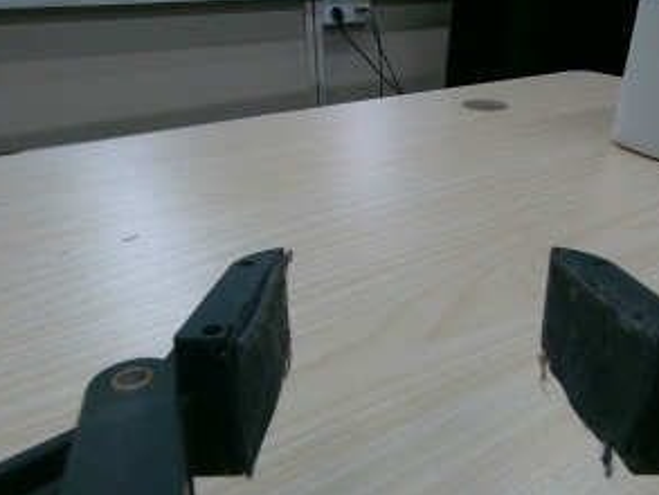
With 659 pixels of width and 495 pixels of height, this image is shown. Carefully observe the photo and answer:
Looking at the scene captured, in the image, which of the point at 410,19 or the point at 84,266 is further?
the point at 410,19

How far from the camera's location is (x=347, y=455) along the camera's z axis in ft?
0.49

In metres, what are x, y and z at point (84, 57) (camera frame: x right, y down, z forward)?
(-0.636, -0.497, 1.339)

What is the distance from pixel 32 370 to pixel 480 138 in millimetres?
346

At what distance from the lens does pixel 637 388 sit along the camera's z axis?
0.07 m

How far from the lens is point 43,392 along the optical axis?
18.0 cm

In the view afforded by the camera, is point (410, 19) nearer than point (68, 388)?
No

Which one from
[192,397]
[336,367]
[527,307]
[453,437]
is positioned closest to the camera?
[192,397]

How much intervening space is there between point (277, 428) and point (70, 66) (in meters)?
1.45

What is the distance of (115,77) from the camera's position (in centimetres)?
139.0

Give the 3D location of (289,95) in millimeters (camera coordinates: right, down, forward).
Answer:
(-130, -503, 1638)

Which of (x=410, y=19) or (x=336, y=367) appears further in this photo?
(x=410, y=19)

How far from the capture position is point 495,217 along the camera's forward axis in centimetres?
27.8

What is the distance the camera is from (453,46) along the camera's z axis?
1.43 meters

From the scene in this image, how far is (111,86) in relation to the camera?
1.40m

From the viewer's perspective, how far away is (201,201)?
0.32 m

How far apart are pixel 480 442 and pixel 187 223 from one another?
20.4 cm

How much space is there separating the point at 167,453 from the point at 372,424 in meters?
0.11

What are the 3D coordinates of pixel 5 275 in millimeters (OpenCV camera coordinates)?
(-155, 14, 250)

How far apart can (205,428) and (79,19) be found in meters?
1.50

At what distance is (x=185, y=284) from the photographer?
0.771 ft

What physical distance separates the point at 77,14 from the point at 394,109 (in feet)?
3.77

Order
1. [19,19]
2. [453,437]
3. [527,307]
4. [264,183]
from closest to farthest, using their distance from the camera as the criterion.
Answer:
[453,437] → [527,307] → [264,183] → [19,19]
